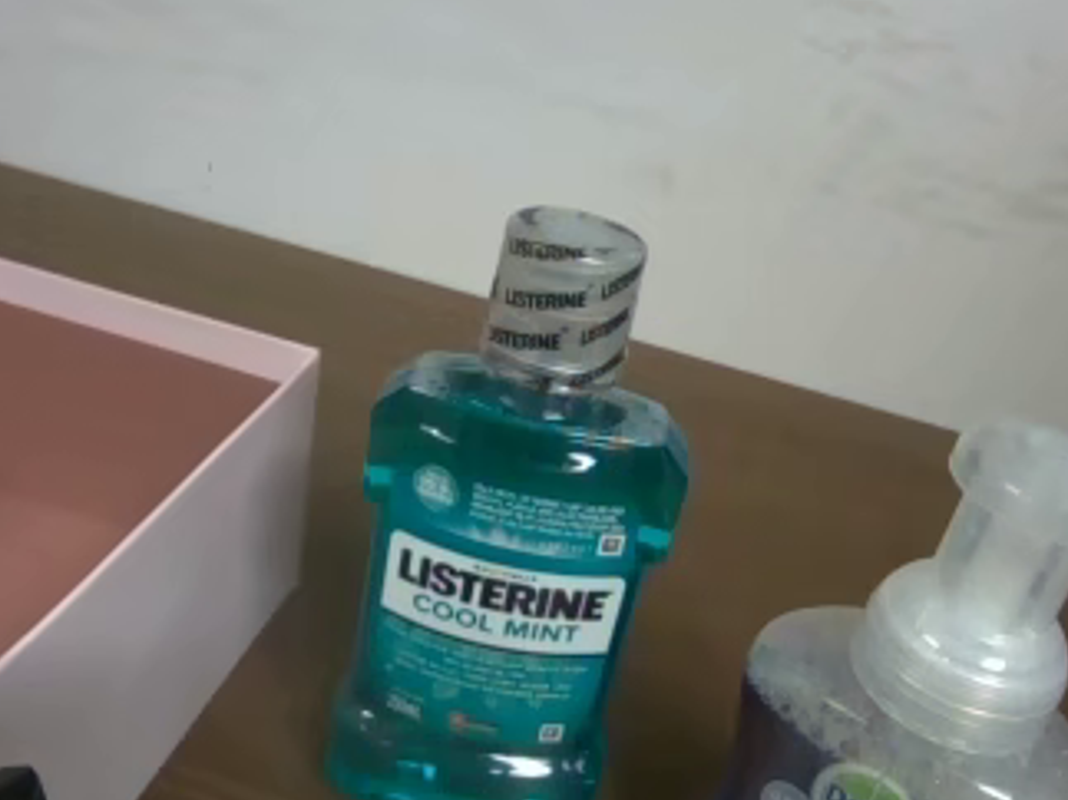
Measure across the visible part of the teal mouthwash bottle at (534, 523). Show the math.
Physical span ~ 7.3 cm
Opposite edges: (363, 481), (662, 555)
Apparent span = sqrt((662 - 363)**2 + (555 - 481)**2) = 308 px
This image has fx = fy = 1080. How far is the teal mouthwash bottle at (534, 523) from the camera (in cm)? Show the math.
Distance from the camera = focal length * physical span / apparent span = 1080 * 7.3 / 308 = 25.6 cm
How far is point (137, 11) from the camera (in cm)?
60.9
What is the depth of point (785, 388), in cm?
61.9
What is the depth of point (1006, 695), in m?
0.212
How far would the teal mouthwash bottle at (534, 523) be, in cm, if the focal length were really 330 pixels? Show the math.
Distance from the camera = focal length * physical span / apparent span = 330 * 7.3 / 308 = 7.8 cm
